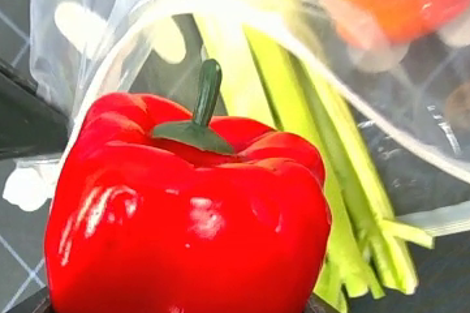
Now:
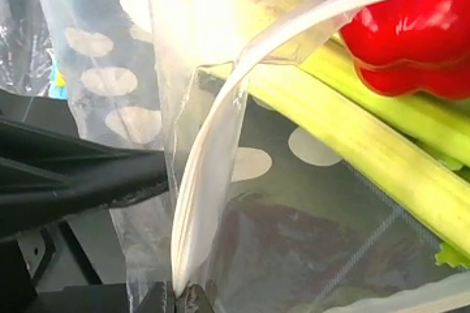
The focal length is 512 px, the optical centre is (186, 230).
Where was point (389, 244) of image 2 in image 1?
hidden
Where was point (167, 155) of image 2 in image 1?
moved
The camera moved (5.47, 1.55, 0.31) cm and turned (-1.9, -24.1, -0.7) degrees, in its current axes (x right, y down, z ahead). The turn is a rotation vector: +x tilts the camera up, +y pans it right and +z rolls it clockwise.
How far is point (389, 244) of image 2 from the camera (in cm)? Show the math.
Same point in image 1: hidden, so can't triangulate
Depth: about 22.2 cm
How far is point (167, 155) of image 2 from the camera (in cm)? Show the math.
Same point in image 1: it moved, so can't triangulate
Depth: about 16.3 cm
